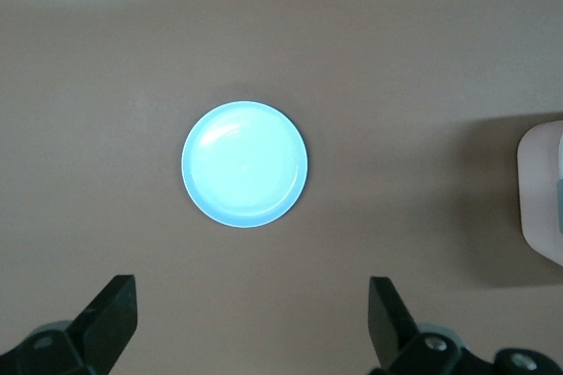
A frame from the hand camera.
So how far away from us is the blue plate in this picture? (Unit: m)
0.592
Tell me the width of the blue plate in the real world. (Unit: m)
0.184
